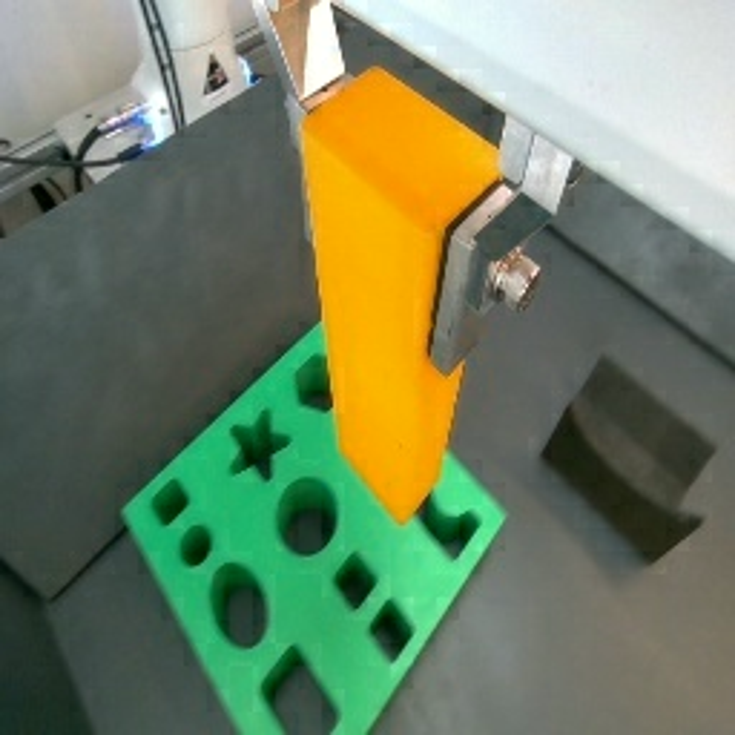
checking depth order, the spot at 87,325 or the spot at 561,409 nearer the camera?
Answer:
The spot at 87,325 is closer to the camera.
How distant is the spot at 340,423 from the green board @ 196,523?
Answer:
The distance is about 202 millimetres.
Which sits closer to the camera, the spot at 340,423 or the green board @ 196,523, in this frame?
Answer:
The spot at 340,423 is closer.
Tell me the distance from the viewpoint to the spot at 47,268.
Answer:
Somewhere near 365 millimetres.
